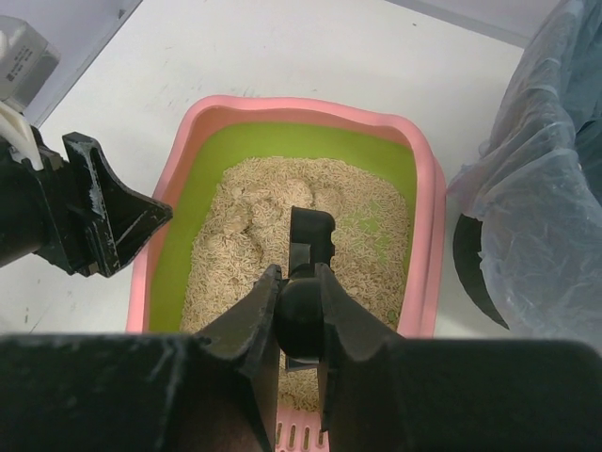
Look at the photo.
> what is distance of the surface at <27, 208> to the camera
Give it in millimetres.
~216 mm
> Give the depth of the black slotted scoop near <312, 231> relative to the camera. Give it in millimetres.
~211 mm
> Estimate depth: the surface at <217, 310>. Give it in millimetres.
~404 mm
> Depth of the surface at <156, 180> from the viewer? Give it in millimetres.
~496 mm
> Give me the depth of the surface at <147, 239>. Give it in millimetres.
~297 mm
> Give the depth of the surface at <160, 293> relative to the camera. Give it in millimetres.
~372 mm
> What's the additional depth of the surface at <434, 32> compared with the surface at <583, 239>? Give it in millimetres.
~346 mm
